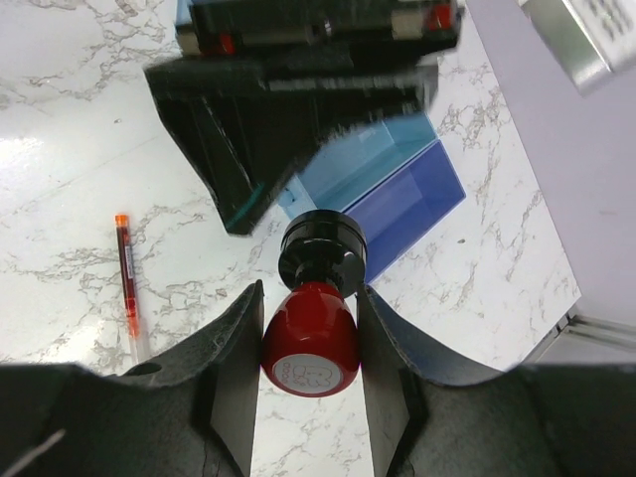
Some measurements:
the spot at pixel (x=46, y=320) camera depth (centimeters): 33.3
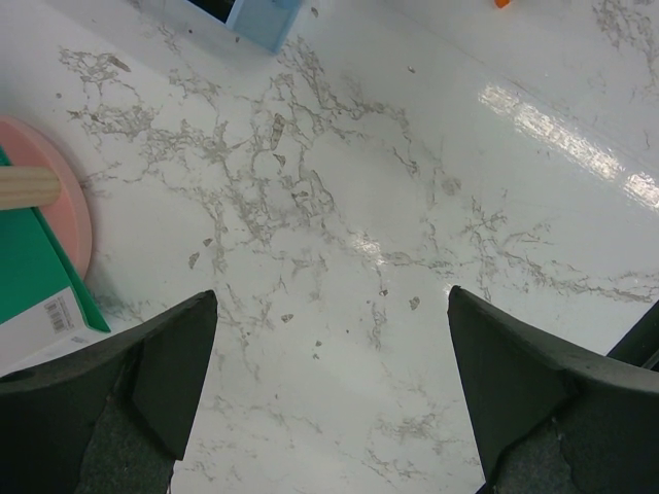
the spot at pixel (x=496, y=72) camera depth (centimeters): 27.1
